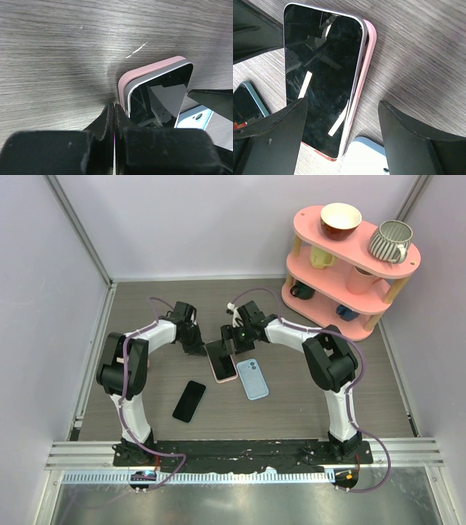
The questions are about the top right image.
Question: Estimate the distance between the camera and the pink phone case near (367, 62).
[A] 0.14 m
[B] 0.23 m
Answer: [A] 0.14 m

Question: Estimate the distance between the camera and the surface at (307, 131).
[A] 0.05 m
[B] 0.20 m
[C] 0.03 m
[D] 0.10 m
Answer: [B] 0.20 m

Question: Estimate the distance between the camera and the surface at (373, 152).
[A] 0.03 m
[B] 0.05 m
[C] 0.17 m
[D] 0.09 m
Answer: [C] 0.17 m

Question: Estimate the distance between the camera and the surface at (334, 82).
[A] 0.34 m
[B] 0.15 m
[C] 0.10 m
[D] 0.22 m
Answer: [B] 0.15 m

